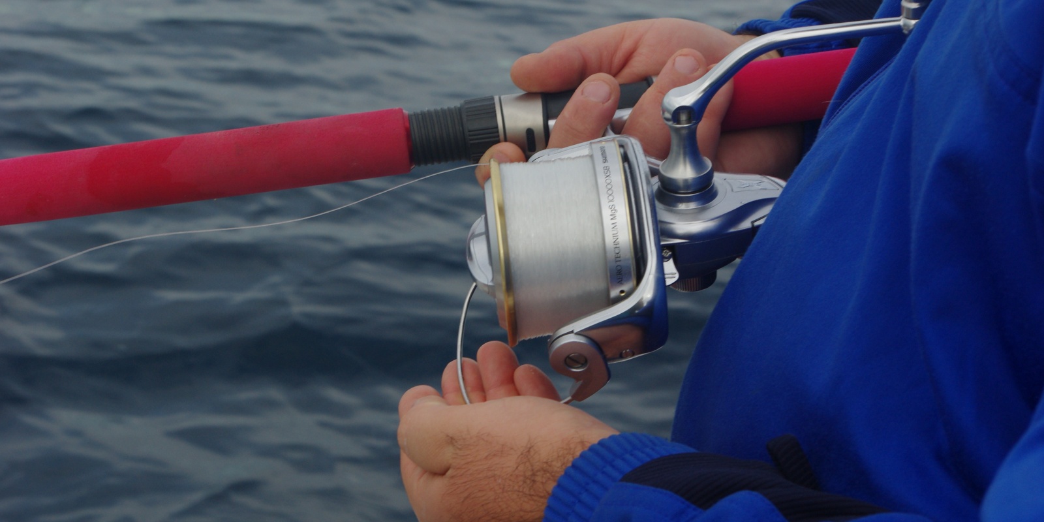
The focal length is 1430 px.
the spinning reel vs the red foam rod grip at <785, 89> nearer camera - the spinning reel
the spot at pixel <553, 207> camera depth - 0.53 m
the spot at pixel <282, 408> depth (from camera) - 0.86 m
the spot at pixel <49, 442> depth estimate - 0.82 m
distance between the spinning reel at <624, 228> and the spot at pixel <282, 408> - 0.40 m
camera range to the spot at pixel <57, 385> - 0.87 m
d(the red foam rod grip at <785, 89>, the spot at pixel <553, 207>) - 0.17 m
